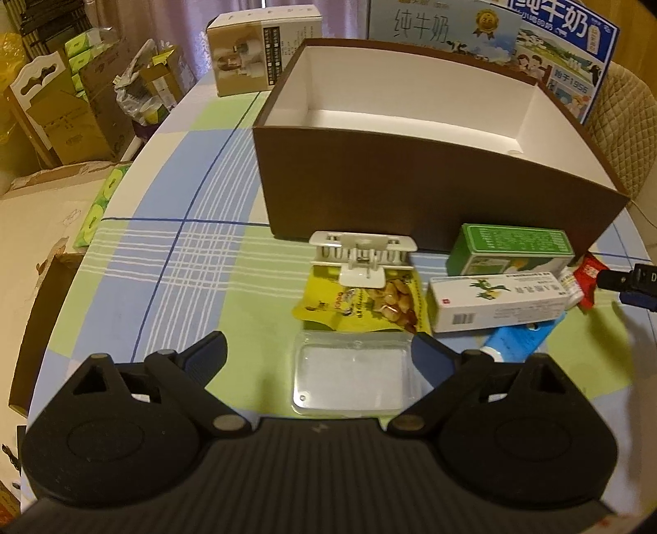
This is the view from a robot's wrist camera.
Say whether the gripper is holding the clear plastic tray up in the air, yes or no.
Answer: No, it's on the table.
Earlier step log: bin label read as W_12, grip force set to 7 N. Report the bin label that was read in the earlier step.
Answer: The bin label was read as W_12.
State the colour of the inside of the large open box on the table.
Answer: The inside of the large open box is white.
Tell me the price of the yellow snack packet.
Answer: Can't tell from the photo.
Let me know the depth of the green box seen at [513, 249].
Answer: 211 millimeters.
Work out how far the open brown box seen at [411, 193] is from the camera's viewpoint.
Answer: 218 millimeters.
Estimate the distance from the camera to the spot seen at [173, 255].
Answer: 275 millimeters.
